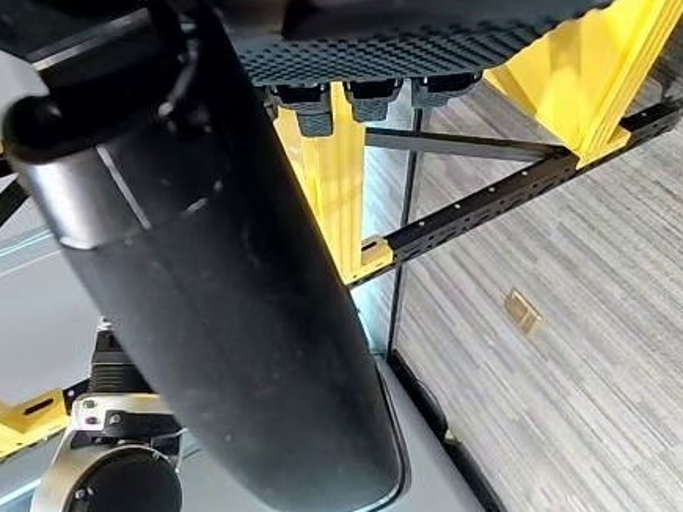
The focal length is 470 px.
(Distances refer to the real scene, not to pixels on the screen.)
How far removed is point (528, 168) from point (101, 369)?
54.8 centimetres

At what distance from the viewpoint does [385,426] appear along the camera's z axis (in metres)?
0.09

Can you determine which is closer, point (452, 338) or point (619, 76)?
point (619, 76)

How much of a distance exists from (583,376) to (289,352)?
3.919 ft

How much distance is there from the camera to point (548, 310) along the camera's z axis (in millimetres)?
1111

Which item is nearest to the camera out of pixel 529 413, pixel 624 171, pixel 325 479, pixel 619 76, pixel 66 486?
pixel 325 479

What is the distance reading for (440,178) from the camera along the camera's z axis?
51.16 inches

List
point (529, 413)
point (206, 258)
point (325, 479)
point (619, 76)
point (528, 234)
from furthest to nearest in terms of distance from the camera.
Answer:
point (529, 413)
point (528, 234)
point (619, 76)
point (325, 479)
point (206, 258)

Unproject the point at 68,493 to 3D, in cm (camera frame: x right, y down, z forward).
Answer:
(-13.0, 11.3, 22.0)

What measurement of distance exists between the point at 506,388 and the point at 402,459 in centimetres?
146.2

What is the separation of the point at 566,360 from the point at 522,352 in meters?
0.16

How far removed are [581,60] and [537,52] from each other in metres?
0.07

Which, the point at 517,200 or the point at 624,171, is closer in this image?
the point at 517,200

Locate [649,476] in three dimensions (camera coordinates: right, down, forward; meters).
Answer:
(0.648, 0.466, 1.030)

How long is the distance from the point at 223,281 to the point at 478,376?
64.02 inches

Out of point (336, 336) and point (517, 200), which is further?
point (517, 200)

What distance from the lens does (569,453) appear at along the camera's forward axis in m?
1.27

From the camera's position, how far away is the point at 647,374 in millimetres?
918

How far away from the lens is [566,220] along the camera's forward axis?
94.7 centimetres

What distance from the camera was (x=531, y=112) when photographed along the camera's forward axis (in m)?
0.65

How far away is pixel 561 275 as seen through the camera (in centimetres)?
102.4

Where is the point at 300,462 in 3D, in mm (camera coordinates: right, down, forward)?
(-7, 33, 76)

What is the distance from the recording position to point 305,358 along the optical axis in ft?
0.22
